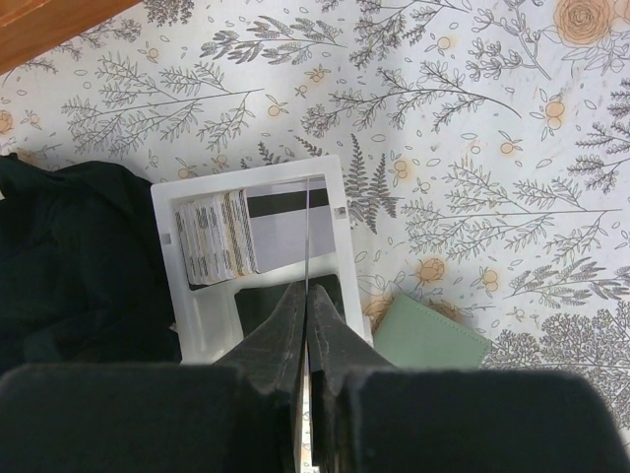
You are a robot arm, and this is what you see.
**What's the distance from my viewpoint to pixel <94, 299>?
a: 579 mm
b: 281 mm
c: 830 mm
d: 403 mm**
b

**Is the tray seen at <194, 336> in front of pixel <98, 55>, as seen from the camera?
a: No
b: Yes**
b

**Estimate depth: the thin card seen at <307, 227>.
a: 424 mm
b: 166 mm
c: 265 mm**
c

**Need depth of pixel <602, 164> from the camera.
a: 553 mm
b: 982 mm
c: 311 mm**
c

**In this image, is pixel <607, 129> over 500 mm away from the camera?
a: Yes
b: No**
b

